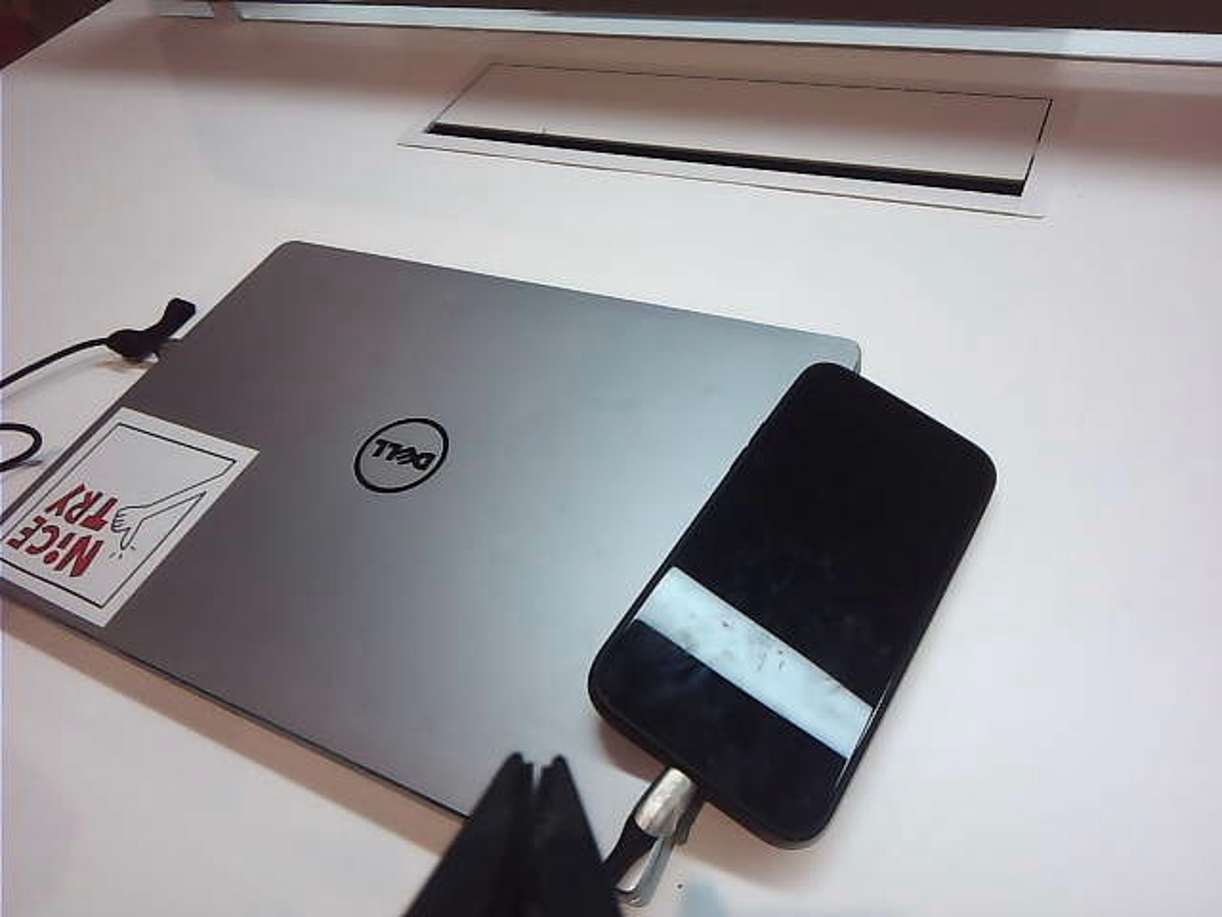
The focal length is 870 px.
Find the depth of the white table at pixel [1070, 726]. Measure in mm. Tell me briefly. Somewhere near 264 mm.
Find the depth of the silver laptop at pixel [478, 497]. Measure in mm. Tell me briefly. Somewhere near 337 mm.
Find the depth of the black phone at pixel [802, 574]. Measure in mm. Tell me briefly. Somewhere near 283 mm.
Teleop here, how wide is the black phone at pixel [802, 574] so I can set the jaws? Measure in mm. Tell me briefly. Roughly 80 mm.
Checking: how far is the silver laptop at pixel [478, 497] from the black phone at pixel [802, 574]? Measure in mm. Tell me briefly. 129 mm or so.
